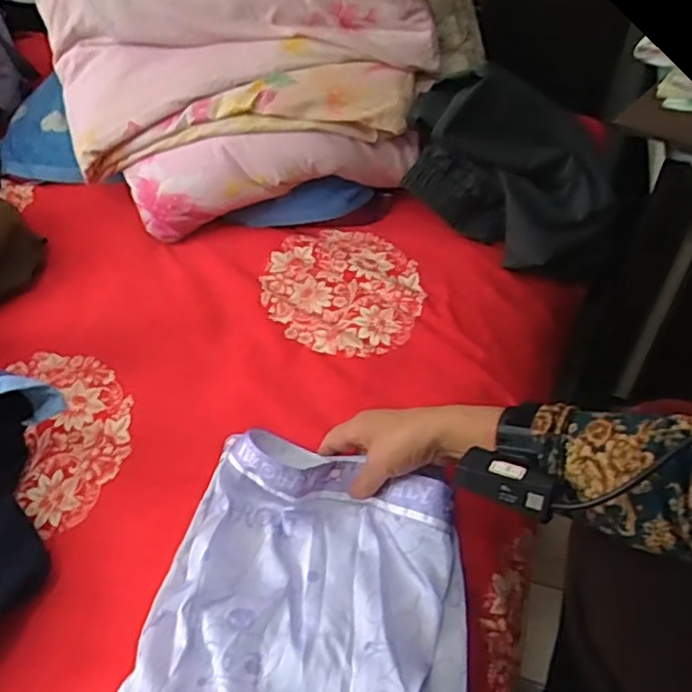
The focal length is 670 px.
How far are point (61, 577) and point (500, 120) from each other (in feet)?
2.255

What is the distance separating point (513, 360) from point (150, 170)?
51.6cm

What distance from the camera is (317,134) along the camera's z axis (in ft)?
2.697

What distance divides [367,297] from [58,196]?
0.470 meters

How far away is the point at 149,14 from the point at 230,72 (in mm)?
127

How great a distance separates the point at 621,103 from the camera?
880 mm

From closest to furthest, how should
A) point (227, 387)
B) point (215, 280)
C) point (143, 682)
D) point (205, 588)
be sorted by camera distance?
point (143, 682) < point (205, 588) < point (227, 387) < point (215, 280)

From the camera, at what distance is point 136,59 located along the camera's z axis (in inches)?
34.08

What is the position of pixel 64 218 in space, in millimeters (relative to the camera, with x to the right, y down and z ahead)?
(-379, -171, 895)

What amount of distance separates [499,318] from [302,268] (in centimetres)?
24.9

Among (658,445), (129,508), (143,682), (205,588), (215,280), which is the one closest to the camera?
(658,445)

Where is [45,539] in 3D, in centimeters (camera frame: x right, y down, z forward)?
(-27.1, 17.5, 60.2)

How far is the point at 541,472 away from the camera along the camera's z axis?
18.56 inches

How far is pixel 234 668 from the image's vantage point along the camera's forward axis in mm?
497

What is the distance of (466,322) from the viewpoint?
0.783 metres

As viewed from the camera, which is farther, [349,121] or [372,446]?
[349,121]

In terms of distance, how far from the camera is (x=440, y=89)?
0.810 m

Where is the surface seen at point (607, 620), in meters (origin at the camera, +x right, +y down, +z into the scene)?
(0.194, 0.204, 0.496)

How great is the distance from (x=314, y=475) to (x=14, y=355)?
0.406 meters

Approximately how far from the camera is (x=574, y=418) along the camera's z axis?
48.8 centimetres

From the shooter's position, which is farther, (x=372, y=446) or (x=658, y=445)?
(x=372, y=446)

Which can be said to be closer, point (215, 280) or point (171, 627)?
point (171, 627)

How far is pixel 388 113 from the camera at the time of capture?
2.718 ft
